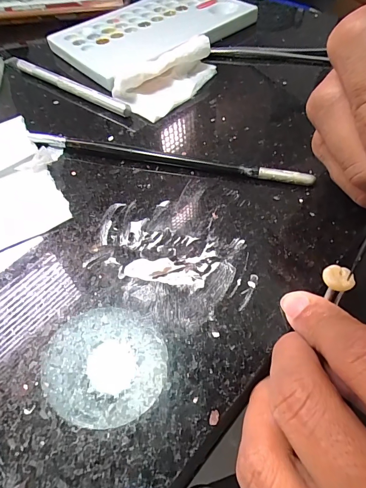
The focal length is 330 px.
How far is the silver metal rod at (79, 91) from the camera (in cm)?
23.1
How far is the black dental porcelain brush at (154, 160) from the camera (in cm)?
18.2
